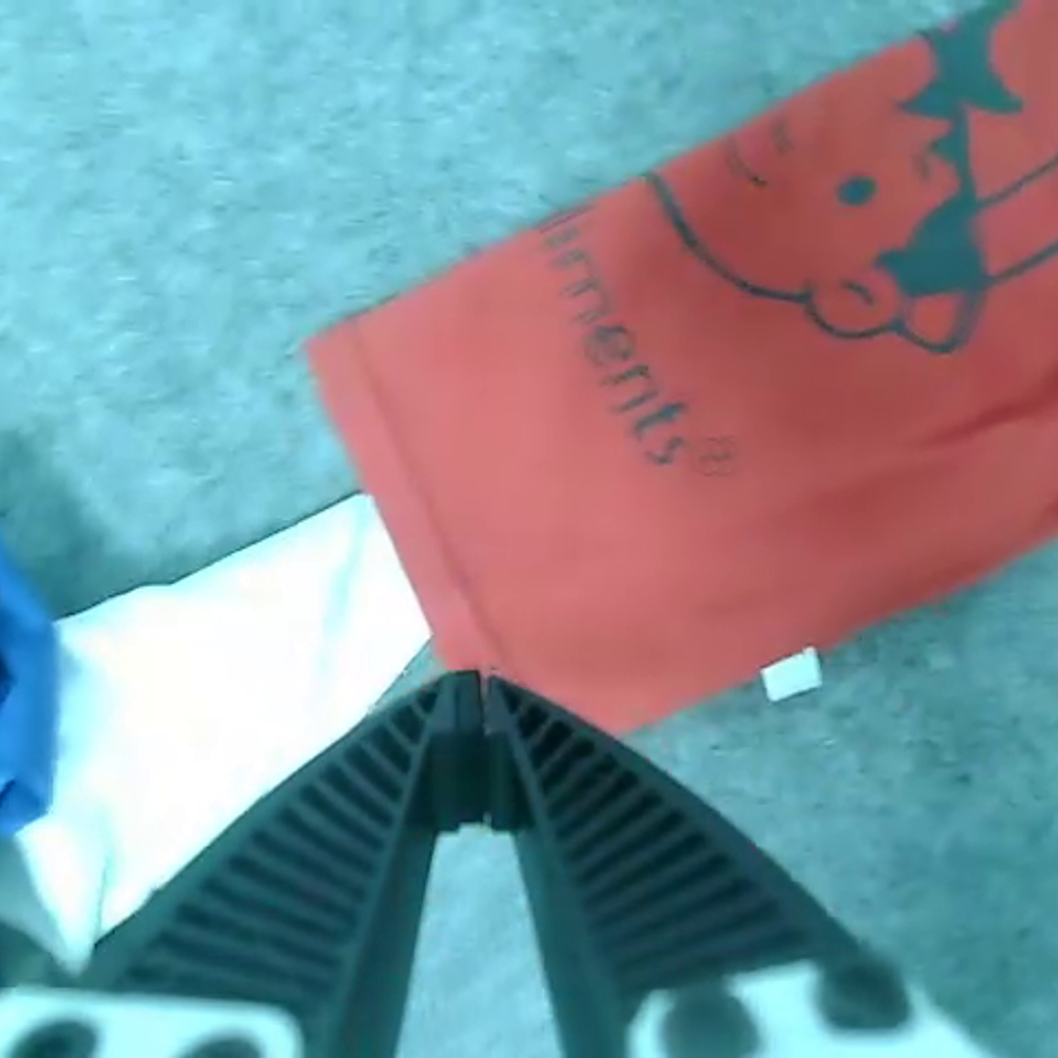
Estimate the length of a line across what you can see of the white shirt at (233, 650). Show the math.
Actual size ≈ 13.0 cm
Endpoints: (16, 835), (380, 525)
Apparent size = √((380 - 16)² + (835 - 525)²) = 478 px
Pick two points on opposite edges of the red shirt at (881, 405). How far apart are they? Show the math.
Actual size ≈ 14.5 cm
Endpoints: (746, 124), (967, 583)
Apparent size = √((967 - 746)² + (583 - 124)²) = 509 px
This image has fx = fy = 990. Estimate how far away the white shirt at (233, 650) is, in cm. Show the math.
Depth = focal length × actual size / apparent size = 990 × 13.0 / 478 = 26.9 cm
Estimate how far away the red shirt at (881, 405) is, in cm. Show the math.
Depth = focal length × actual size / apparent size = 990 × 14.5 / 509 = 28.2 cm
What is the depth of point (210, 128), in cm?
31.7
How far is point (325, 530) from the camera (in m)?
0.302
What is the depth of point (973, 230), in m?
0.276
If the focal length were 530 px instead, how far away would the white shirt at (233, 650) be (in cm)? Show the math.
Depth = focal length × actual size / apparent size = 530 × 13.0 / 478 = 14.4 cm
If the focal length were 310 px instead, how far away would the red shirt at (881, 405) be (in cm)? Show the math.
Depth = focal length × actual size / apparent size = 310 × 14.5 / 509 = 8.8 cm
